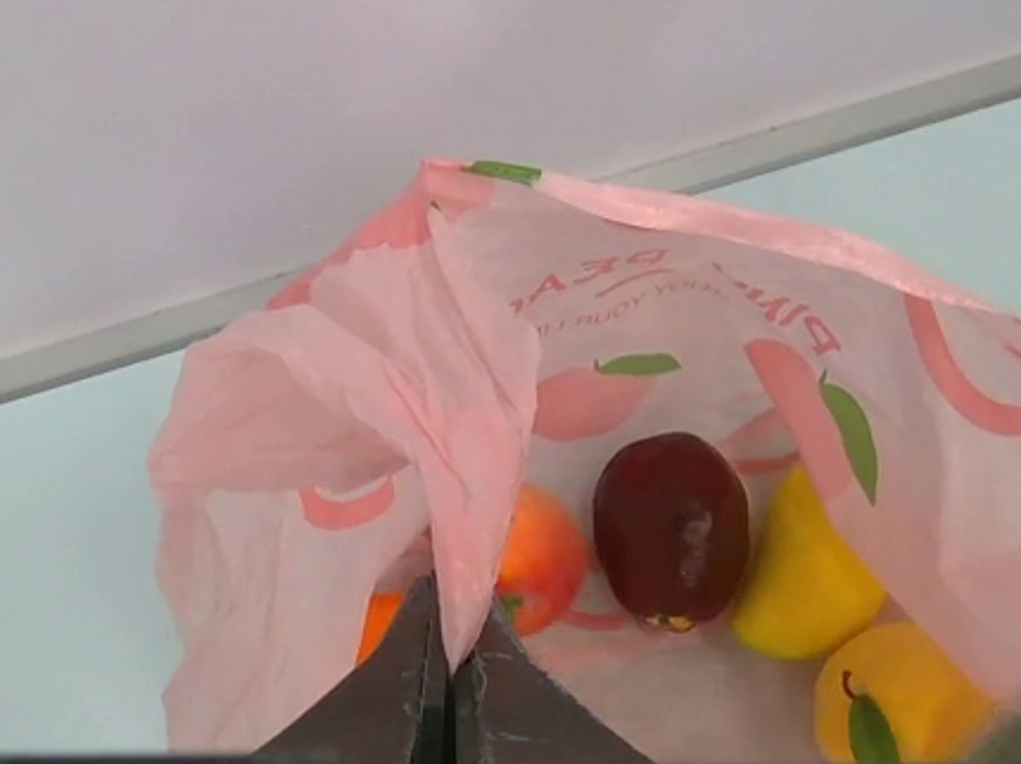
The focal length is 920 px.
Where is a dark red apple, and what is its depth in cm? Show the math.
Pixel: (668, 527)
Endpoints: (592, 531), (749, 531)
Apparent size = 749 − 592 = 157 px
Actual size ≈ 6.8 cm
Distance from the camera = focal length × actual size / apparent size = 920 × 6.8 / 157 = 39.8 cm
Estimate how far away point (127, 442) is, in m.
0.50
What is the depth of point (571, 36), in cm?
43.5
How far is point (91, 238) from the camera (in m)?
0.46
